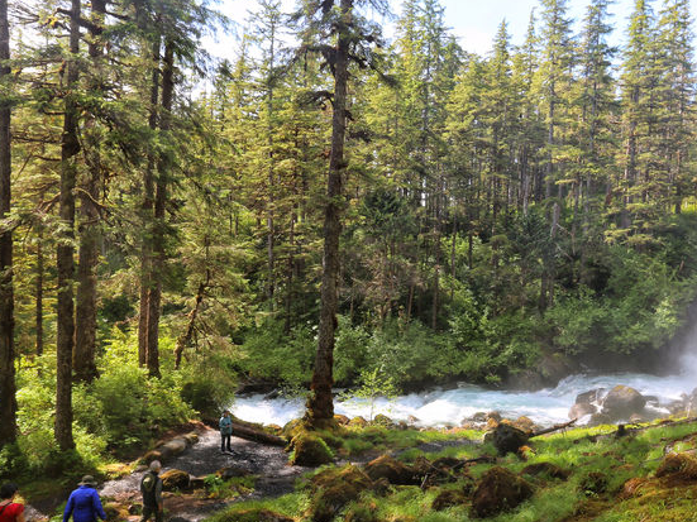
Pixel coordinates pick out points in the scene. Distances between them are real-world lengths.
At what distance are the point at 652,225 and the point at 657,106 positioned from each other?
27.9ft

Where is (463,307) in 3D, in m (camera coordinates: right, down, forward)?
(7.42, 3.01, 27.60)

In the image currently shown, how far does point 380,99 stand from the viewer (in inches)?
1242

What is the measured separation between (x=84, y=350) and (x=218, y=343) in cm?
480

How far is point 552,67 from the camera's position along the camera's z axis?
33.2 m

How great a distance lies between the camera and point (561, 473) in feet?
25.4

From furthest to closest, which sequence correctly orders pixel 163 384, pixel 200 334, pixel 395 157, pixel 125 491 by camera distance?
pixel 395 157 → pixel 200 334 → pixel 163 384 → pixel 125 491

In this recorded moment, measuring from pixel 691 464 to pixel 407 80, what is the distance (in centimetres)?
3205

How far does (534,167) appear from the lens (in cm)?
4390

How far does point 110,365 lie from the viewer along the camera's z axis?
16549 mm

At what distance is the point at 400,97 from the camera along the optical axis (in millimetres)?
30103

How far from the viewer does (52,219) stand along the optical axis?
413 inches

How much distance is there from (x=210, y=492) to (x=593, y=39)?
37.8m

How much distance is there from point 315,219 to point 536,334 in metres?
14.9

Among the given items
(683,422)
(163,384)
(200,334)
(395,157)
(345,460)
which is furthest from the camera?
(395,157)

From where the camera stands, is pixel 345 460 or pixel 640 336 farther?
pixel 640 336

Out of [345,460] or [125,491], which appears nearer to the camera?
[125,491]

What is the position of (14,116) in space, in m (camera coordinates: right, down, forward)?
(-9.86, -4.26, 15.61)

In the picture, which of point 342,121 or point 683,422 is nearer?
point 683,422

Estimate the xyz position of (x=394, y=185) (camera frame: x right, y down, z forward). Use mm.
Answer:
(2717, -4122, 25192)

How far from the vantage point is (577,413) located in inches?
716

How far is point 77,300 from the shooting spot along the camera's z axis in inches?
515

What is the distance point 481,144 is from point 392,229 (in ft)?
39.4
